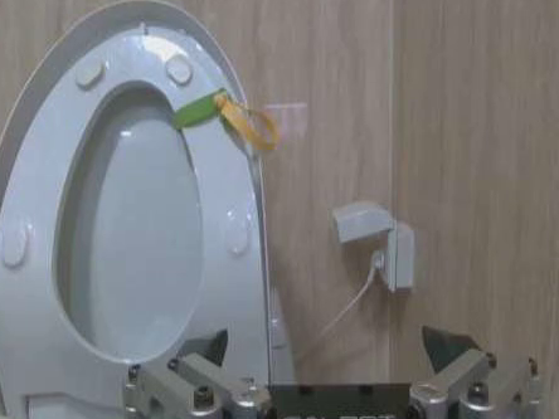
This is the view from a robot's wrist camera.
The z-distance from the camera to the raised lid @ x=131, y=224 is 25.4 inches.
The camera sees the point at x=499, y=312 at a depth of 19.3 inches.
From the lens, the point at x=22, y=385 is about 22.9 inches away.
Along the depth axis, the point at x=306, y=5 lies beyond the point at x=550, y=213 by 19.9 inches.
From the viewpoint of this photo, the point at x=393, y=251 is 31.3 inches away.
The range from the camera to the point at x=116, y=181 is 25.5 inches.
